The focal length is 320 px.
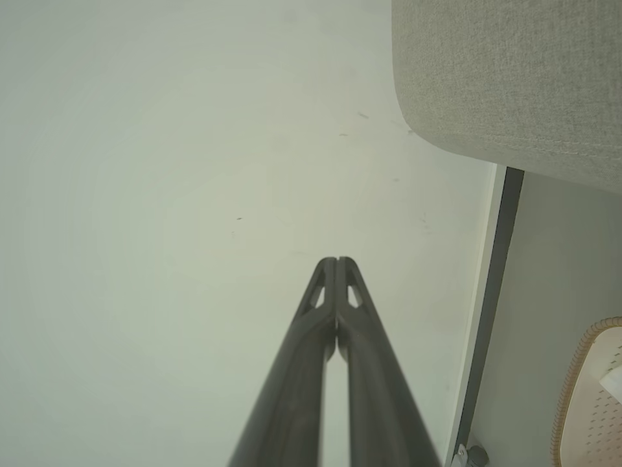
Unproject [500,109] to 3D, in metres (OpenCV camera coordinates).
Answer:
(0.130, -0.086, 0.206)

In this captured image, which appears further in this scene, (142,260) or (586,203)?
(142,260)

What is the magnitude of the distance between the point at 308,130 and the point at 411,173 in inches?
8.39

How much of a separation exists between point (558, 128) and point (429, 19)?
17.2cm

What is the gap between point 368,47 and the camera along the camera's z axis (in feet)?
1.753

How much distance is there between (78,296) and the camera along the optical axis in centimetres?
71.0

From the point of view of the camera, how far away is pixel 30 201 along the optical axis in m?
0.636

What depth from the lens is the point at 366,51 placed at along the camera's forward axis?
536 millimetres

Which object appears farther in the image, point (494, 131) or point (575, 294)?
point (575, 294)

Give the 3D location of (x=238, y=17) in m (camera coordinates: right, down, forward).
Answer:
(-0.111, -0.337, 0.526)

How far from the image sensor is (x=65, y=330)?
739mm

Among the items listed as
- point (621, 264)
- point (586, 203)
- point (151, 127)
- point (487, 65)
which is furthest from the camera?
point (151, 127)

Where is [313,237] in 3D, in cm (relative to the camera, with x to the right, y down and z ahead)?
(0.7, 0.8, 66.1)

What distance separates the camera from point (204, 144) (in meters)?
0.599

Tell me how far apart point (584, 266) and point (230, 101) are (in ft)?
2.183

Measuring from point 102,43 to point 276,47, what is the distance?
0.274 metres

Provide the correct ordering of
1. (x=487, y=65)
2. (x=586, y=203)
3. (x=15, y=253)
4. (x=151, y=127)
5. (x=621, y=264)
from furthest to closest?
1. (x=15, y=253)
2. (x=151, y=127)
3. (x=586, y=203)
4. (x=621, y=264)
5. (x=487, y=65)

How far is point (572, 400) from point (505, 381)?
387 mm

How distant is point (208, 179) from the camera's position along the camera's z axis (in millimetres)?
623

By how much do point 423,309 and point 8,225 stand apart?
87.8 cm

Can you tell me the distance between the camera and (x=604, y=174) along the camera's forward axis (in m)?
0.157

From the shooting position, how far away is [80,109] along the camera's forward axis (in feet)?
1.906
